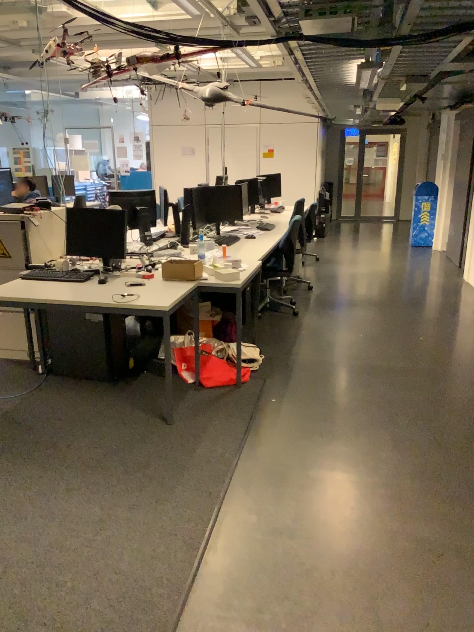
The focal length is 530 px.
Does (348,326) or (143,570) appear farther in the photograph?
(348,326)

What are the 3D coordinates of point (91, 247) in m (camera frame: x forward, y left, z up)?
(3.77, 1.03, 0.44)

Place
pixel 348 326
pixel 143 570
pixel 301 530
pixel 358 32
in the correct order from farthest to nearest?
pixel 348 326, pixel 358 32, pixel 301 530, pixel 143 570

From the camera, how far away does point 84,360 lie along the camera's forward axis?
3684mm

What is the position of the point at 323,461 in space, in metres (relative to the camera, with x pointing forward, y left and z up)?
(2.70, -0.45, -0.78)

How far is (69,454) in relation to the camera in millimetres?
2773

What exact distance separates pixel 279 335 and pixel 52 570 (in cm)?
294

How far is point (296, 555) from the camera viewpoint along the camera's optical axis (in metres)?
2.07

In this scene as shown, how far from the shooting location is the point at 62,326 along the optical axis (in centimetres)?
370

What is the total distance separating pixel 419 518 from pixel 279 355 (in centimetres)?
203

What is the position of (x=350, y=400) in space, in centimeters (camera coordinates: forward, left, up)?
(340, -74, -59)

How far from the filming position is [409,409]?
325cm

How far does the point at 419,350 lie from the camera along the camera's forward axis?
13.9 ft

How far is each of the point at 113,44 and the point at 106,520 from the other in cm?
282

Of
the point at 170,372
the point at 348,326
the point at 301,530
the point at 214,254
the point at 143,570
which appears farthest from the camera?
the point at 348,326

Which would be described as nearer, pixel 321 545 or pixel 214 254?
pixel 321 545

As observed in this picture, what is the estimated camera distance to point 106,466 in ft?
8.75

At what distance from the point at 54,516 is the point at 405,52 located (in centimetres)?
327

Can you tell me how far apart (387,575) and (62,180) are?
12.2 feet

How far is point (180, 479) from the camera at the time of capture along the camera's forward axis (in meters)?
2.57

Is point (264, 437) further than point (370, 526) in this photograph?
Yes

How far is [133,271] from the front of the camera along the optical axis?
3686mm

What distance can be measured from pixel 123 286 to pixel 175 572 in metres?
1.79
